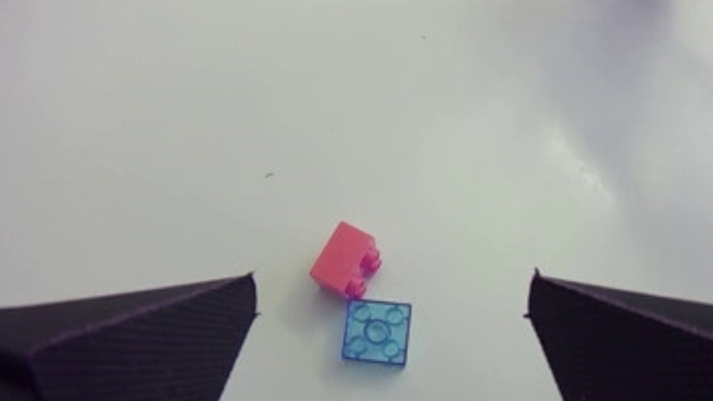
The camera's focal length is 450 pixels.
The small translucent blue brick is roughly 30 millimetres across.
